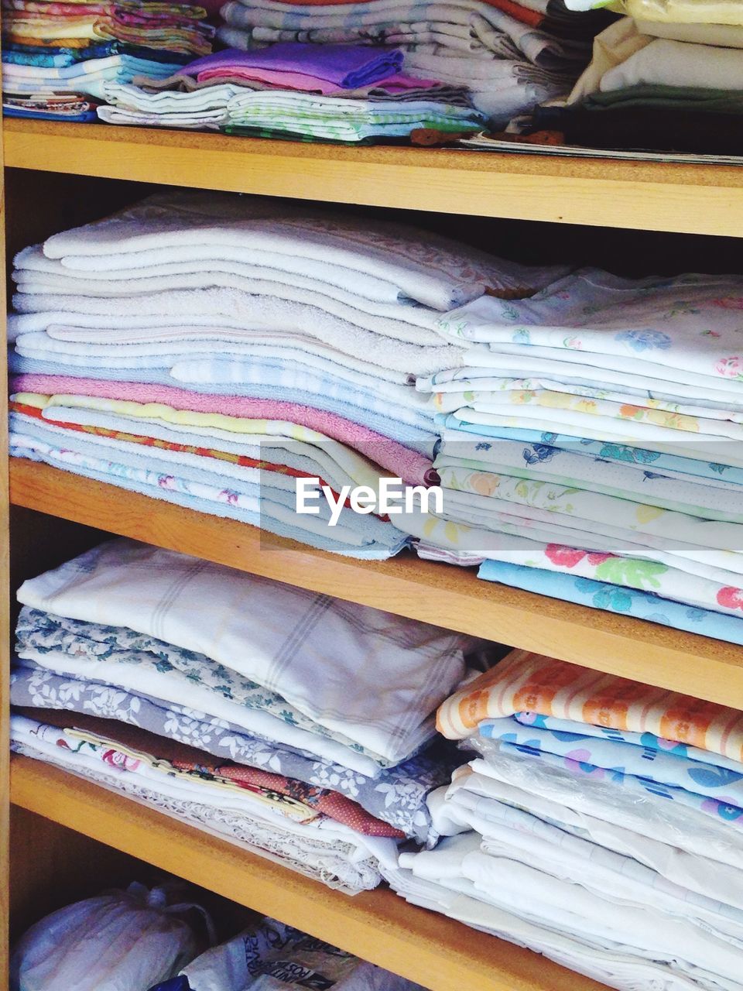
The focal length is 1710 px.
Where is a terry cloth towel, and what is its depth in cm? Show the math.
Position in the image: (293, 240)
Edges: (48, 240), (563, 272)
Size in pixels = √((563 − 48)² + (272 − 240)²) = 516 px
Actual size ≈ 38.1 cm
Depth = focal length × actual size ÷ size in pixels = 1710 × 38.1 ÷ 516 = 126.3 cm
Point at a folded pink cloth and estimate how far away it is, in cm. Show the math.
Position in the image: (248, 410)
Edges: (13, 378), (429, 461)
Size in pixels = √((429 − 13)² + (461 − 378)²) = 424 px
Actual size ≈ 30.9 cm
Depth = focal length × actual size ÷ size in pixels = 1710 × 30.9 ÷ 424 = 124.6 cm
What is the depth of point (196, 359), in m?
1.281
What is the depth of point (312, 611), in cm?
136.9
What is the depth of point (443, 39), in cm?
125.5
